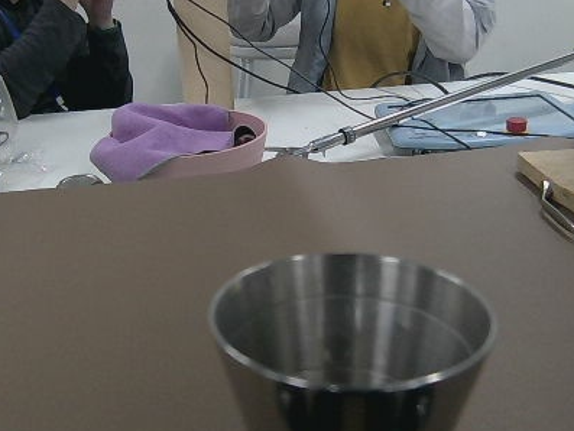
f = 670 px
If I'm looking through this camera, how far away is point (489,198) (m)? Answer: 0.586m
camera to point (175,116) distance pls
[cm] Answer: 87.0cm
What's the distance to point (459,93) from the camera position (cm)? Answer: 108.4cm
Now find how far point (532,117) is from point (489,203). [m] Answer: 0.510m
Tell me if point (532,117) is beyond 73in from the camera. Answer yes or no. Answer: No
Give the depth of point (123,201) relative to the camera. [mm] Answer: 612mm
